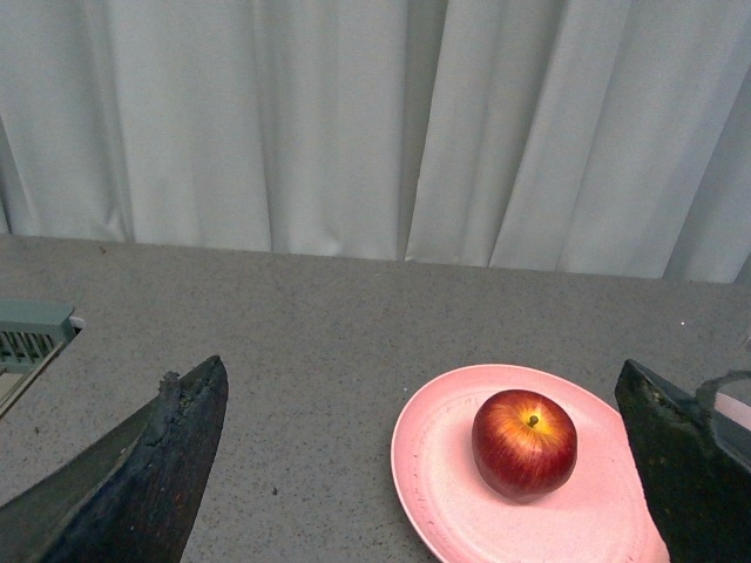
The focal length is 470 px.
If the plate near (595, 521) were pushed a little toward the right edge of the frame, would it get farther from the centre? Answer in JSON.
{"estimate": "yes"}
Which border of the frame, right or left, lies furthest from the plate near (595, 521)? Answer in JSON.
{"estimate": "left"}
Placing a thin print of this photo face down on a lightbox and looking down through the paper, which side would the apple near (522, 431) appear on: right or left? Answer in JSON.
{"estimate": "left"}
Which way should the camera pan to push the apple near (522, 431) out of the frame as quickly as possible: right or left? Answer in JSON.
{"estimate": "left"}
